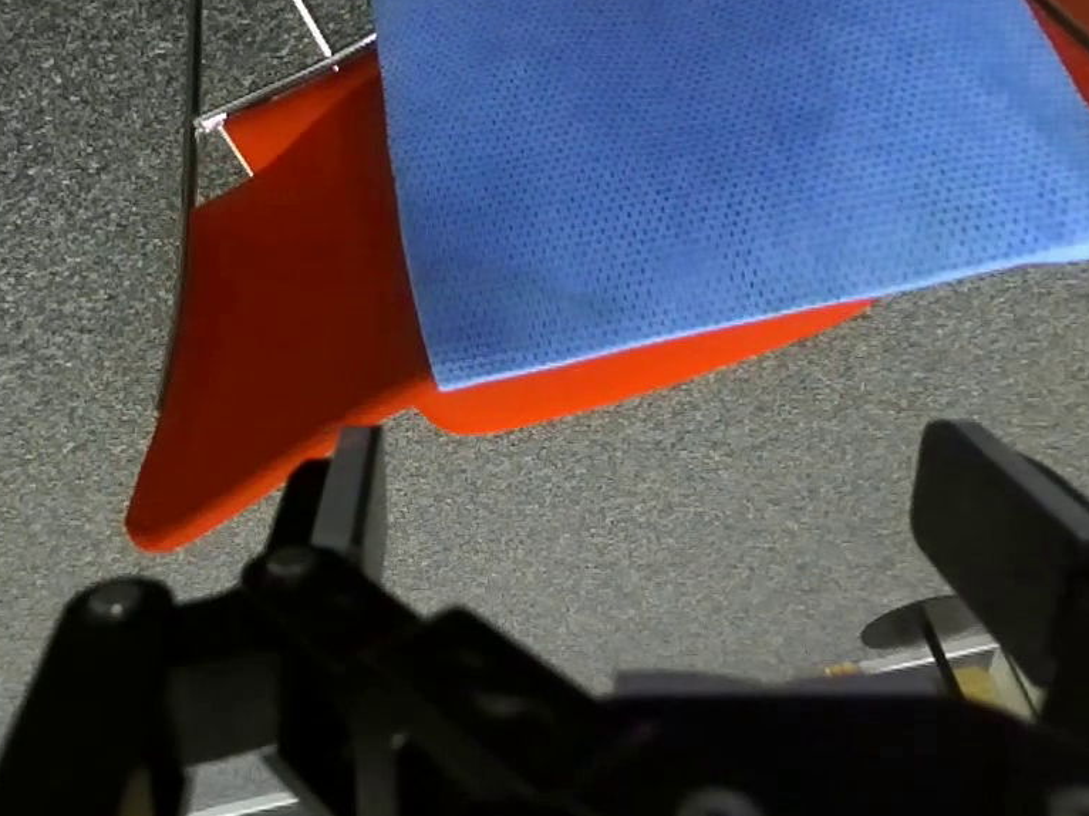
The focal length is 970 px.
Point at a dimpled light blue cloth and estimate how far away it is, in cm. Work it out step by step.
Position in the image: (739, 117)
Edge pixels: (392, 162), (1042, 34)
Size in pixels = sqrt((1042 - 392)^2 + (162 - 34)^2) = 662 px
True size ≈ 23.7 cm
Depth = focal length * true size / size in pixels = 970 * 23.7 / 662 = 34.7 cm
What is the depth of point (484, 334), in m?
0.340
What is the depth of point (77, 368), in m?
1.471
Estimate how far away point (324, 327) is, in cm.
42.6
